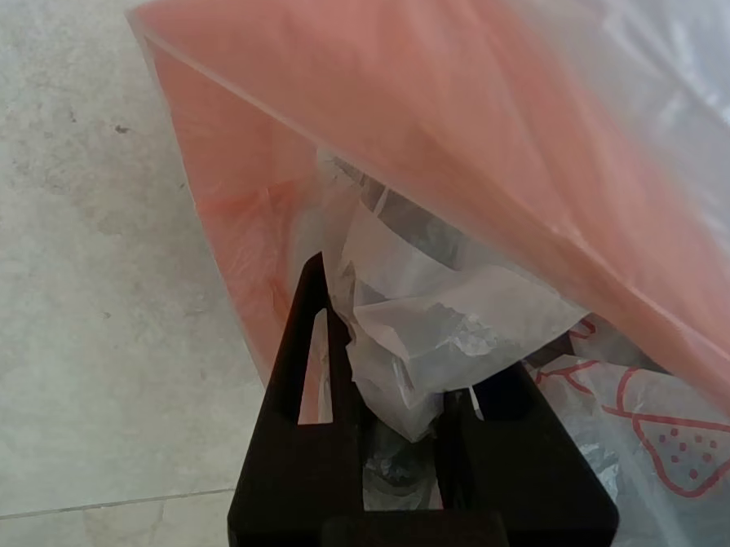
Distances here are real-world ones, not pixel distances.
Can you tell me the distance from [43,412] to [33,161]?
0.156 meters

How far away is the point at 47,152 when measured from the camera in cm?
29.7

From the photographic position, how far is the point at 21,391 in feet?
1.032

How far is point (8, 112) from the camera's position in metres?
0.287

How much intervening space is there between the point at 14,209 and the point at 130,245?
0.066 meters

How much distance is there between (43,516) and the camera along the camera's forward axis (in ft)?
1.100

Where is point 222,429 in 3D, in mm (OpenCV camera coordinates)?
(-103, 112, 374)

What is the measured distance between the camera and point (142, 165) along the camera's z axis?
31.9 cm

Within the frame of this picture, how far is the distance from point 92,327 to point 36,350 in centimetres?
3.5

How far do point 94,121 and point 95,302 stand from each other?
110 millimetres

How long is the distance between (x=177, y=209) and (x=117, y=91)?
0.076 meters

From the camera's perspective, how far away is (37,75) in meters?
0.290

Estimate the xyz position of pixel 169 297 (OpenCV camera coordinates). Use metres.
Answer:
(-0.128, 0.015, 0.339)

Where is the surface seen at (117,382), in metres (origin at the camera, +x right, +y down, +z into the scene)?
(-0.163, 0.072, 0.337)

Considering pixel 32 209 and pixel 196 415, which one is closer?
pixel 32 209

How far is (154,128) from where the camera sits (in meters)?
0.318

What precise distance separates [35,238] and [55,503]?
0.178 m

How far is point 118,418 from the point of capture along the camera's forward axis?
34.2 centimetres

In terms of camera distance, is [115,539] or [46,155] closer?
[46,155]

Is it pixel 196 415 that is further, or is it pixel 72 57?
pixel 196 415

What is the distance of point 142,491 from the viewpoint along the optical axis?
360 mm
